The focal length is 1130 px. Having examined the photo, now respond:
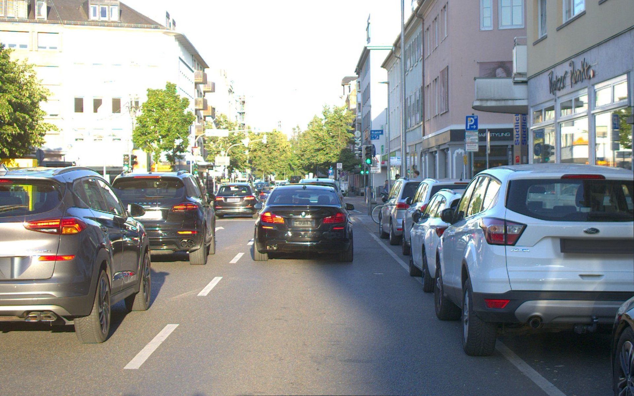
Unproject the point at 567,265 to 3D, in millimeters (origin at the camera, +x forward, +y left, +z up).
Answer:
(9041, -2015, -564)

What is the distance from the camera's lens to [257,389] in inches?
327

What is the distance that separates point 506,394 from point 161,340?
3906 mm

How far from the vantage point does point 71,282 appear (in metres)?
9.72

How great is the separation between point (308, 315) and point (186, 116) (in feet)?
188

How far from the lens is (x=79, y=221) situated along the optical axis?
10.00m

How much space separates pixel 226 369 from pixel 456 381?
1.89 m

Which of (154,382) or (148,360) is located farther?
(148,360)

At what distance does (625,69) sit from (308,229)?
26.1ft

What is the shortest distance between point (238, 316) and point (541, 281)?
4.75 meters

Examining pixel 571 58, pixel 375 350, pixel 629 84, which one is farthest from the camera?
pixel 571 58

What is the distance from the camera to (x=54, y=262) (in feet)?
31.9

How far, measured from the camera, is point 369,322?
12.5m

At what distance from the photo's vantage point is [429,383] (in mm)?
8704

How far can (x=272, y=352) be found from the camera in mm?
10235

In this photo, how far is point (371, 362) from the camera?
9.73m

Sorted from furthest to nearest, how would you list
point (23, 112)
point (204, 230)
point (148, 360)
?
point (23, 112) → point (204, 230) → point (148, 360)

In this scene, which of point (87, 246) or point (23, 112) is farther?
point (23, 112)

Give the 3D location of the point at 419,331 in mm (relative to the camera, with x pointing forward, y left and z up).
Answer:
(11763, -1085, -1418)

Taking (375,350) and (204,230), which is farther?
(204,230)

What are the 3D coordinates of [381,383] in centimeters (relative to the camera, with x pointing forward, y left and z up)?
(869, -51, -145)

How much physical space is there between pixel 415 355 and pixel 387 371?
1032 mm

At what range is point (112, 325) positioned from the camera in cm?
1065
